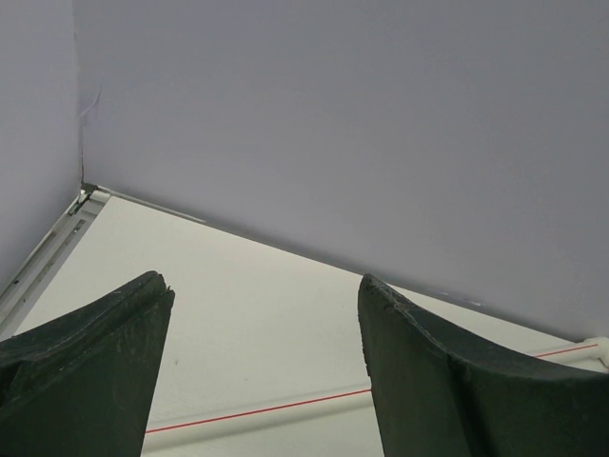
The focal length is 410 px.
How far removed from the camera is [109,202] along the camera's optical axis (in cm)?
63.3

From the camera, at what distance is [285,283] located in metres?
0.64

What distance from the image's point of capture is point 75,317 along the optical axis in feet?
0.31

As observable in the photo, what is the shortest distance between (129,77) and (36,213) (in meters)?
0.23

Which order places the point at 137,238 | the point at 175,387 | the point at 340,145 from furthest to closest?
1. the point at 137,238
2. the point at 340,145
3. the point at 175,387

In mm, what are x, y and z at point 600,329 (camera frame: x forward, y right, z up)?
(749, 515, -177)

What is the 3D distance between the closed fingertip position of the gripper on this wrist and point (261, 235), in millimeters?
543

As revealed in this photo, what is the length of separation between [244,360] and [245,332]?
40 millimetres

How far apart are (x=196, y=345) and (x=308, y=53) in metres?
0.38

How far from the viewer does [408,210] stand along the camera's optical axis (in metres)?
0.62

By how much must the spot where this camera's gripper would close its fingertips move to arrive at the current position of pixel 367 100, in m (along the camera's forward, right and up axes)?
(0.365, 0.092, 0.175)

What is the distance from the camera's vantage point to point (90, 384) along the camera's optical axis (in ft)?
0.28

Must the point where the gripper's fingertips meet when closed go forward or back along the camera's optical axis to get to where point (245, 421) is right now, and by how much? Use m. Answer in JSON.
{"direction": "forward", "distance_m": 0.312}

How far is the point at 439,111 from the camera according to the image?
1.688ft

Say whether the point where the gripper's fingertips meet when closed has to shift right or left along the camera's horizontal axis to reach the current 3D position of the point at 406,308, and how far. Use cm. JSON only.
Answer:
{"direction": "right", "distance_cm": 4.1}

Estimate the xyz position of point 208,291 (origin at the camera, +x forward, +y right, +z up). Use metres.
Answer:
(0.582, -0.138, -0.091)

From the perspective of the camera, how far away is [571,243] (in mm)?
627

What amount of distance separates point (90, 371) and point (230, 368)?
456 millimetres

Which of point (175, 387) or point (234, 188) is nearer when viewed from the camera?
point (175, 387)

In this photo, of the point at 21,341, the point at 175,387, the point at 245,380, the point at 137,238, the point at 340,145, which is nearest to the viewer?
the point at 21,341

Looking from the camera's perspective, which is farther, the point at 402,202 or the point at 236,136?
the point at 402,202

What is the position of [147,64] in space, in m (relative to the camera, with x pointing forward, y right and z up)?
(0.511, -0.199, 0.208)

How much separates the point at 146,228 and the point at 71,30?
0.28 meters

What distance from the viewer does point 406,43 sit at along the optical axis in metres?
0.47

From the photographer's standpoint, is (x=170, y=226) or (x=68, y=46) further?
(x=170, y=226)

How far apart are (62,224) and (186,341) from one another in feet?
0.91

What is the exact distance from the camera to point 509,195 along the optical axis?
1.917 feet
